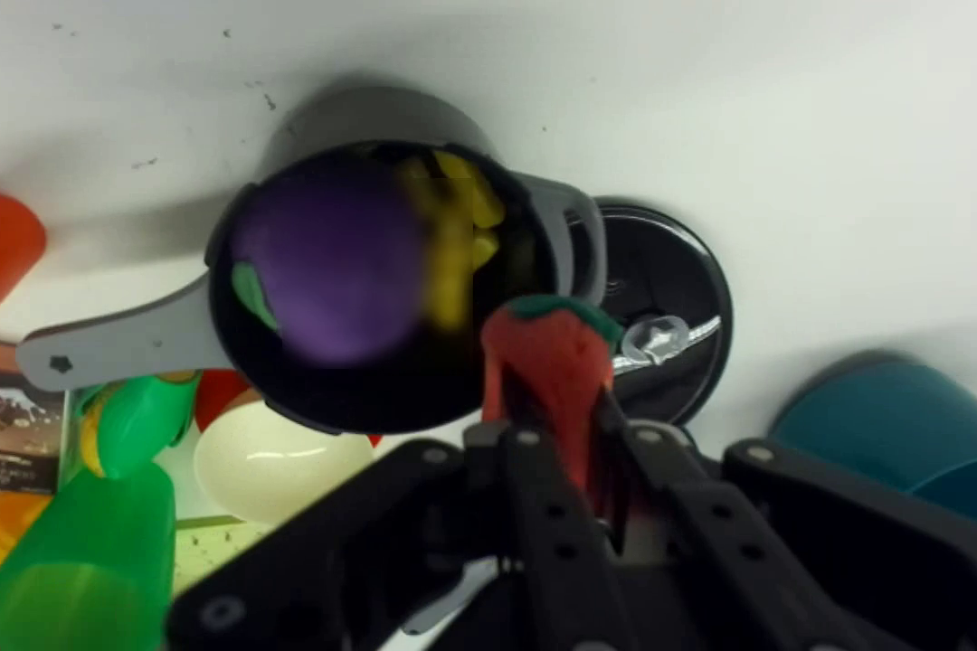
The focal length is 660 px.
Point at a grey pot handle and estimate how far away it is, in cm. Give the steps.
Location: (153, 340)
Opposite edges: (25, 374), (212, 322)
Apparent span = sqrt((212 - 25)^2 + (374 - 322)^2) = 194 px
Real span ≈ 7.0 cm
Distance from the camera = focal length * real span / apparent span = 660 * 7.0 / 194 = 23.8 cm
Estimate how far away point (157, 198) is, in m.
0.277
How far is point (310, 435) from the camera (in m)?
0.318
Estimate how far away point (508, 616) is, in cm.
8.6
